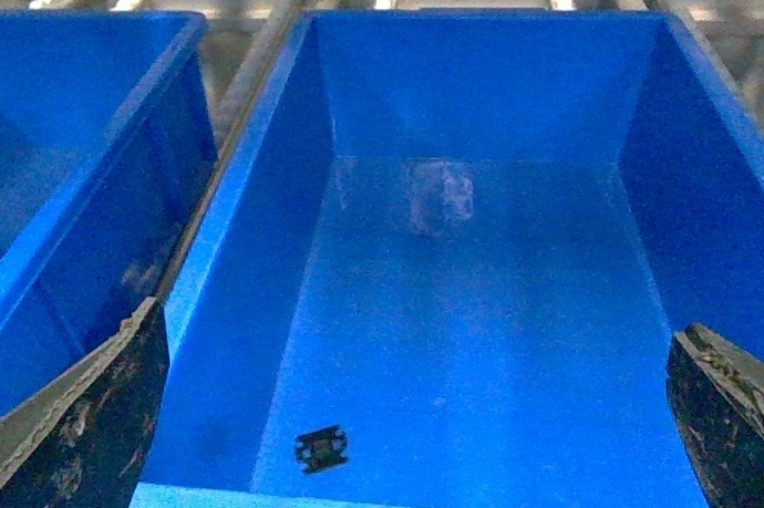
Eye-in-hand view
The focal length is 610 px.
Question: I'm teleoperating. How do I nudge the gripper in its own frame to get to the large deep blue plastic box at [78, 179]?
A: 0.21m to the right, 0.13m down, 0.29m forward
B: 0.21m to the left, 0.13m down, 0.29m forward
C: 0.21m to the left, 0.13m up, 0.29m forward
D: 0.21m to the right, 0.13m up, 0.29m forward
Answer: B

